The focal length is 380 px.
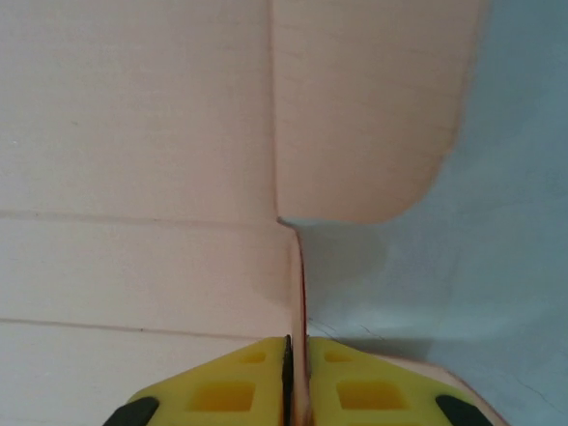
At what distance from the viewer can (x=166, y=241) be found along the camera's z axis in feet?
0.325

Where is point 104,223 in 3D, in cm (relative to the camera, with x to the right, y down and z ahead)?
(-4.6, 0.3, 9.8)

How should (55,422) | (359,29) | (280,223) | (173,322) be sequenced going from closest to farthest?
(359,29) < (280,223) < (173,322) < (55,422)

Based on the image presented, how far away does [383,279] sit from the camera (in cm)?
9.8

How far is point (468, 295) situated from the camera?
0.098 m

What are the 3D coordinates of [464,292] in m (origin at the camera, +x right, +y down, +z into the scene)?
(0.047, 0.021, 0.098)

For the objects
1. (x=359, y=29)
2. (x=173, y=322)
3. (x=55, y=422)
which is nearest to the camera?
(x=359, y=29)

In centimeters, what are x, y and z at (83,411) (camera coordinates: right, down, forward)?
(-7.7, 7.6, 14.5)

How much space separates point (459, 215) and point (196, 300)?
73 mm

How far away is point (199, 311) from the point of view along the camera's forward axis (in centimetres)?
11.1

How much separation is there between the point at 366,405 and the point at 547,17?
0.077 m

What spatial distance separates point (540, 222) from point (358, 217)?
41mm

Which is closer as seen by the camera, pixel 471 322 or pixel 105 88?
pixel 105 88

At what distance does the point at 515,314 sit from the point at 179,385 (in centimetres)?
8.7

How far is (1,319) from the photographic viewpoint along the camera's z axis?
0.122 metres

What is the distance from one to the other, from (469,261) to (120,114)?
89 mm

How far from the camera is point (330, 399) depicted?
0.062 meters

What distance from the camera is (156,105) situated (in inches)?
3.19

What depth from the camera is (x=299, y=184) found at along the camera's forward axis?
8.7 centimetres

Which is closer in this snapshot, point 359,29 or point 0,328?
point 359,29

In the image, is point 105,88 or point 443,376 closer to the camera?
point 105,88

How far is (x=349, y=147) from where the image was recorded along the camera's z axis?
8.1 centimetres

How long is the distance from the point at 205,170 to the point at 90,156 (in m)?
0.027
